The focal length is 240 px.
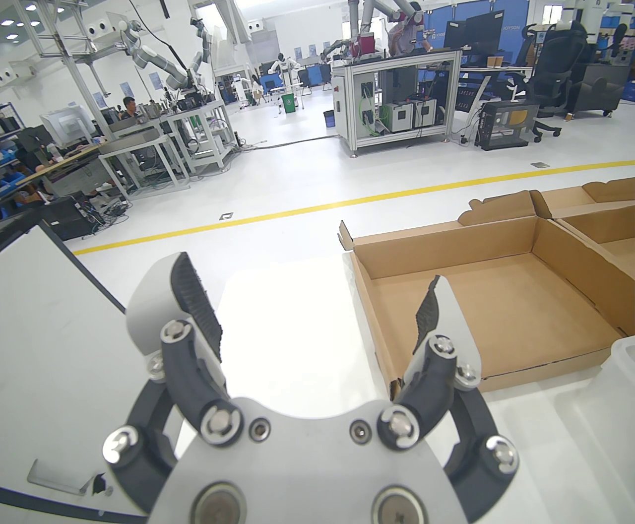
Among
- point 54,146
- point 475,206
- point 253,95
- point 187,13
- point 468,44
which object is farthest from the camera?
point 253,95

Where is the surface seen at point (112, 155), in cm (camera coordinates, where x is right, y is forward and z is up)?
(-255.3, 292.4, 142.4)

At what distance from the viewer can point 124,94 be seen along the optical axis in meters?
3.916

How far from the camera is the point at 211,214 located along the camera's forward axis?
2378mm

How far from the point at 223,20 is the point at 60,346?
5.371 meters

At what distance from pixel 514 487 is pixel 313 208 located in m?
2.050

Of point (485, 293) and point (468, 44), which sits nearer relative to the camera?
point (485, 293)

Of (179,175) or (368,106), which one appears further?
(179,175)

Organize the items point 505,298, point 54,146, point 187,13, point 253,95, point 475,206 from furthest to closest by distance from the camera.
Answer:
point 253,95 → point 187,13 → point 54,146 → point 475,206 → point 505,298

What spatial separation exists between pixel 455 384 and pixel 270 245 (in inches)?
68.87

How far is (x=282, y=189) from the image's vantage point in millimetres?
2529

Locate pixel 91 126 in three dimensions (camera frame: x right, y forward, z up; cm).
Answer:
(-307.6, 309.9, 196.0)

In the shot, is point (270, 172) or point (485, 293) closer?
point (485, 293)

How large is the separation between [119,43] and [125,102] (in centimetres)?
86.3

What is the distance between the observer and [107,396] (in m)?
0.457

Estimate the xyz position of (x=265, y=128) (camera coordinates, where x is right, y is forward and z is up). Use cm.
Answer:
(-89.5, 469.8, 275.6)

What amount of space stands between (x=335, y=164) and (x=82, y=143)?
11.371 feet

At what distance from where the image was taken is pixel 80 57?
9.473 ft

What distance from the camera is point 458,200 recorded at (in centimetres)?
181.0

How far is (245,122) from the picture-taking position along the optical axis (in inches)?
200.66

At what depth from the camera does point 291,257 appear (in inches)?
64.31

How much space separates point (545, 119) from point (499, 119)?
1292mm

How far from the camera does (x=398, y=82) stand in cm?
269.3
